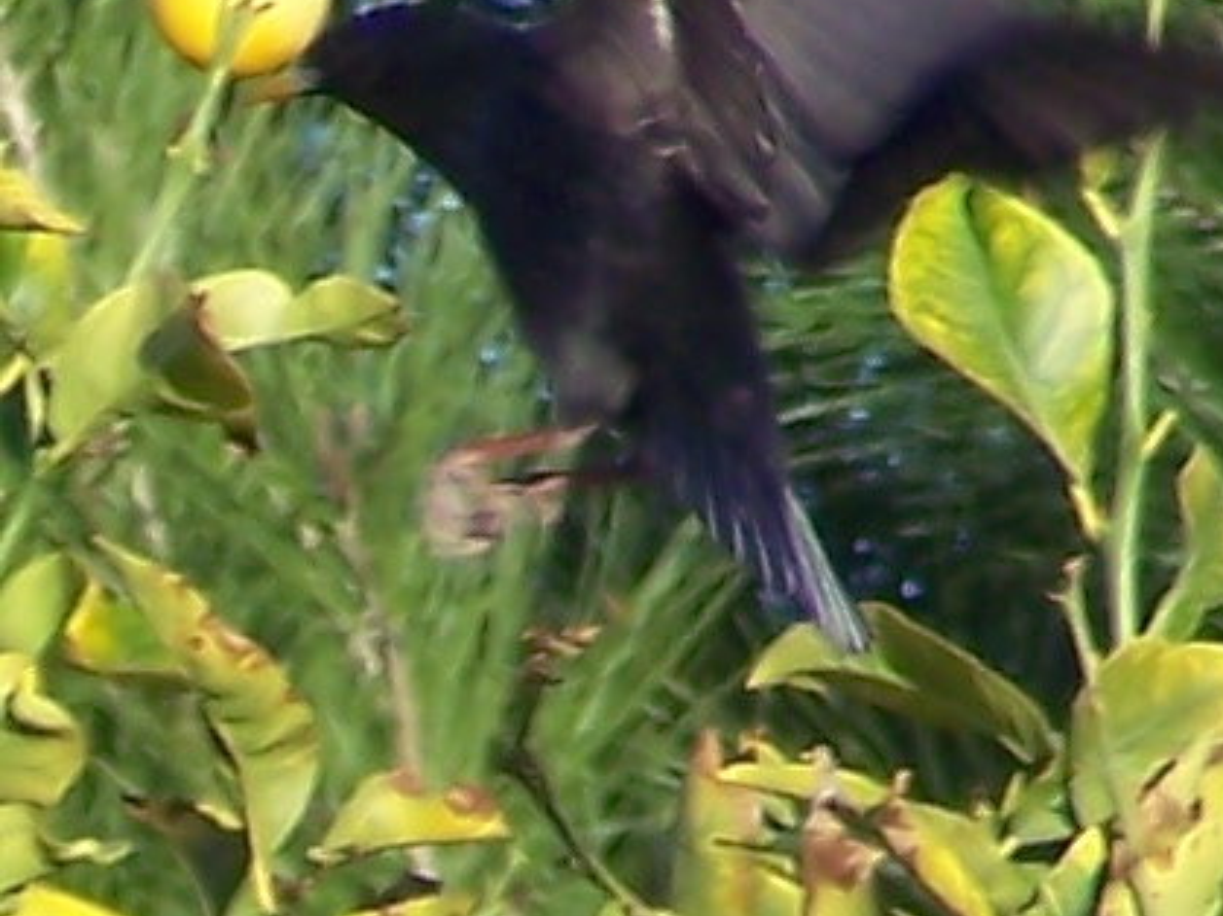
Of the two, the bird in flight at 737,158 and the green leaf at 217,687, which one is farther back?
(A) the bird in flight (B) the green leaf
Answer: A
